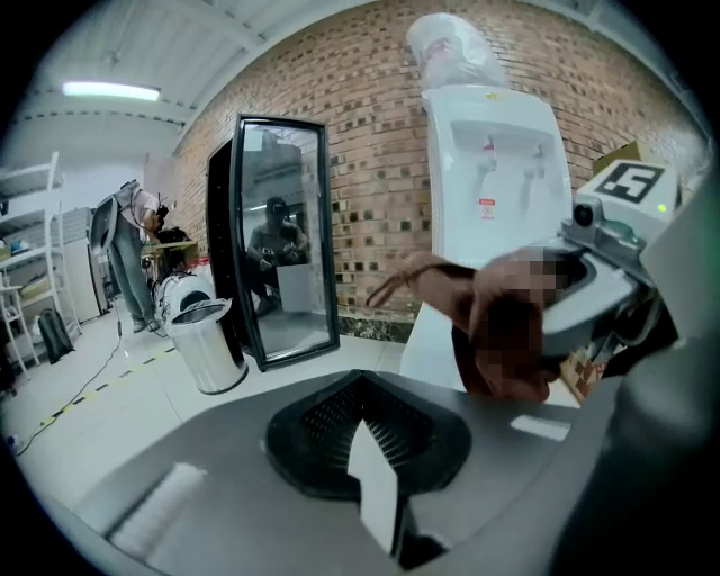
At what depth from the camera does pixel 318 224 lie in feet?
2.168

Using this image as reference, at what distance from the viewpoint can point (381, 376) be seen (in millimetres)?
95

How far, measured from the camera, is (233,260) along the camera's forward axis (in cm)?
50.3

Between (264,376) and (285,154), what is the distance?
90.6cm

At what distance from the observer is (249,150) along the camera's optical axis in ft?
1.515

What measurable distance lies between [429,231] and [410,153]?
354 mm

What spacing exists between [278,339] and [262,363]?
0.404 ft

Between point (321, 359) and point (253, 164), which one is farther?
point (321, 359)

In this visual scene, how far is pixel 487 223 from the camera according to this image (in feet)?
0.931

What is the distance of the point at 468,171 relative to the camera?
269 millimetres

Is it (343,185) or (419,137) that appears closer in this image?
(419,137)

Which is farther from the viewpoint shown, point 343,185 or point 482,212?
point 343,185

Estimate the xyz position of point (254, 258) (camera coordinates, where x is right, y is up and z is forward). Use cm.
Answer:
(-38.0, 10.7, 56.1)

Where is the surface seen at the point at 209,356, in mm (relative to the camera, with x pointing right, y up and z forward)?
(-543, -252, 475)

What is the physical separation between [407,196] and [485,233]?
1.533 ft

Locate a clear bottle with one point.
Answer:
(450,51)

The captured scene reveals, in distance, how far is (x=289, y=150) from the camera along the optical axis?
539 millimetres

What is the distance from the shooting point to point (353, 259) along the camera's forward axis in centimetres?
82.8
